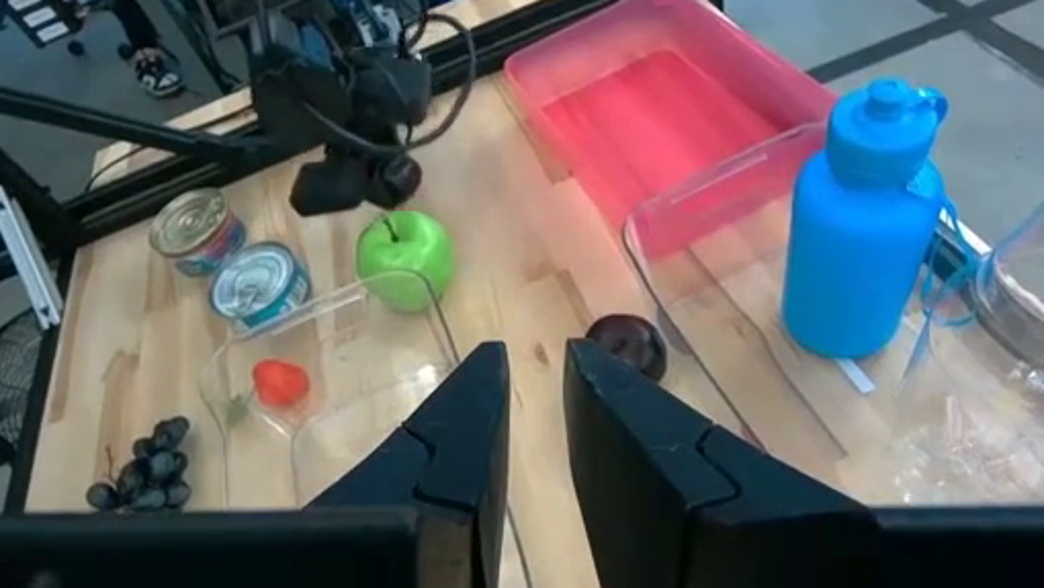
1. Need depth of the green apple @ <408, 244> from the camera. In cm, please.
53 centimetres or so.
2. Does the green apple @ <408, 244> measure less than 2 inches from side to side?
no
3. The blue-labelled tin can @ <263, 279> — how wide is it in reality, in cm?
I'd say 8 centimetres.
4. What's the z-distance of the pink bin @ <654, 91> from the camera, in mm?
Roughly 660 millimetres.
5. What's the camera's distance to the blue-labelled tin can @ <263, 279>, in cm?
The blue-labelled tin can @ <263, 279> sits about 59 centimetres away.
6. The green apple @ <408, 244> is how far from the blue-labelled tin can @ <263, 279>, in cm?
It comes to 15 centimetres.
